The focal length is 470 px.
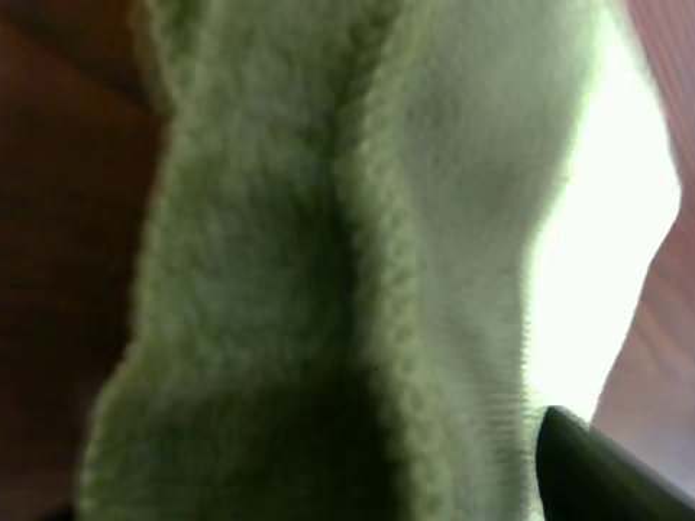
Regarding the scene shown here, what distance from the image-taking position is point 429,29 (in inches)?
3.66

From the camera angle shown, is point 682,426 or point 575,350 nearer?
point 575,350

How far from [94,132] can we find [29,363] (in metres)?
0.04

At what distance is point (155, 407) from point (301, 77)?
0.202 ft

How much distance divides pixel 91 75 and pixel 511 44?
90mm

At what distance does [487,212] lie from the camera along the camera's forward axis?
117mm

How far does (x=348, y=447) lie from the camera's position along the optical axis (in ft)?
0.28

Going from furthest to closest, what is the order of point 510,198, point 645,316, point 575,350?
point 645,316 → point 575,350 → point 510,198

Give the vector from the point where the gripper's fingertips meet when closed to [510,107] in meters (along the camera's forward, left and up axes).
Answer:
(0.021, -0.035, 0.072)

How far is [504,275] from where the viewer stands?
11.6 cm

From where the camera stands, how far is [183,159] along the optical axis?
0.08 m

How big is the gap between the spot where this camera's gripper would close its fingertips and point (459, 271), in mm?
38

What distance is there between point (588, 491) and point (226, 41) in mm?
92

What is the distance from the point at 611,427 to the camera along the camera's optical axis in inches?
9.85

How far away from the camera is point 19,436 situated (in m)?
0.07

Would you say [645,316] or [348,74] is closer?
[348,74]

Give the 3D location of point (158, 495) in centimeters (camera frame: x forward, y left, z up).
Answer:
(7.0, 2.7, -3.4)

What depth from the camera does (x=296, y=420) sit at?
8.6cm

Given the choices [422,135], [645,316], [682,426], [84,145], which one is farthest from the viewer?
[682,426]

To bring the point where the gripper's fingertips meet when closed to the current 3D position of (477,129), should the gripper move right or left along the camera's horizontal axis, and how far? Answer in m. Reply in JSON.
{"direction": "right", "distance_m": 0.025}

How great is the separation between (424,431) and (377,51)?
0.07m

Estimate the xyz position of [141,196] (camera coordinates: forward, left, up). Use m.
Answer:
(0.076, 0.032, 0.010)

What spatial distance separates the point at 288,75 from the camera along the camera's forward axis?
0.271 feet

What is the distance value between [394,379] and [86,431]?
5.2 cm

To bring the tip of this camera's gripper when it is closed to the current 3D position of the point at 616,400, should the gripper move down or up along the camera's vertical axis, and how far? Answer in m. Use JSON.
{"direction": "down", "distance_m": 0.042}

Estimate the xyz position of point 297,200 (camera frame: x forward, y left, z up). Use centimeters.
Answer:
(8.8, 0.9, 1.1)

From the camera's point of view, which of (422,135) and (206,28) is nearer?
(206,28)
